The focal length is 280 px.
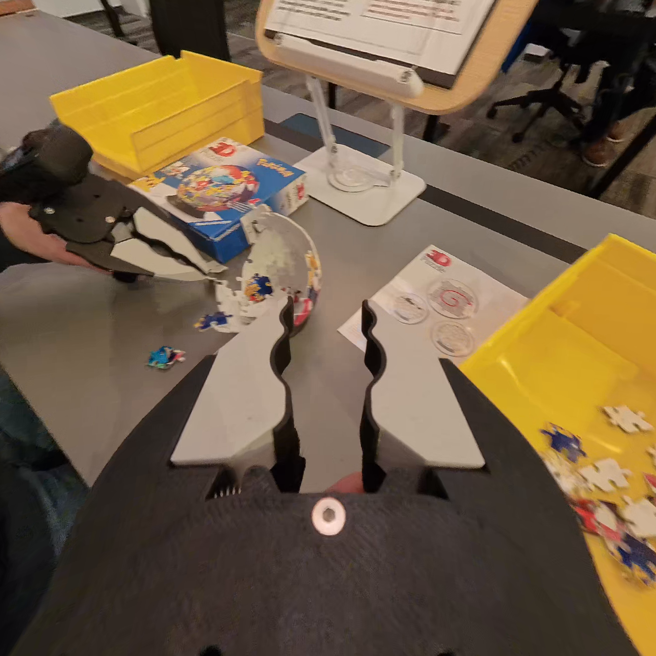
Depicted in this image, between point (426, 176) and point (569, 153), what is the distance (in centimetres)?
216.5

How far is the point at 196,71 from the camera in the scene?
573mm

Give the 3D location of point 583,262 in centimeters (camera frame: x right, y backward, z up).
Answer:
(23.6, -25.5, 6.1)

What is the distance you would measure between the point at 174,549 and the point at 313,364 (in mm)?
268

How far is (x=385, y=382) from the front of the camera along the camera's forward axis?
8.3 cm

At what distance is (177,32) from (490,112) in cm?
214.5

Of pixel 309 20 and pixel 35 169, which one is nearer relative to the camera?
pixel 35 169

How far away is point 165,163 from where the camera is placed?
17.57 inches

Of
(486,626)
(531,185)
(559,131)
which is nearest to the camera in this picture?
(486,626)

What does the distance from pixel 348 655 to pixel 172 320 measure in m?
0.37

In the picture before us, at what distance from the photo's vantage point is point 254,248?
1.116ft

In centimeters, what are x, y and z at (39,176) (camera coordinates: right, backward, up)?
(-20.8, -19.8, 10.9)

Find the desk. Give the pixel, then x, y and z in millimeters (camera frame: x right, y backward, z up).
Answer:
(106, 390), at (-239, -297, -68)

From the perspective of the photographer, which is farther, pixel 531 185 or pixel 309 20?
pixel 531 185

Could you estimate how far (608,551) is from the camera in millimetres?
221

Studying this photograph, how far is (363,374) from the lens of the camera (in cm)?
30.7

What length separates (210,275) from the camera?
382 mm

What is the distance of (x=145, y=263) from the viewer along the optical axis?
11.59 inches

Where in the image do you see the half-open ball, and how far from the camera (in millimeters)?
(280,270), 354 millimeters
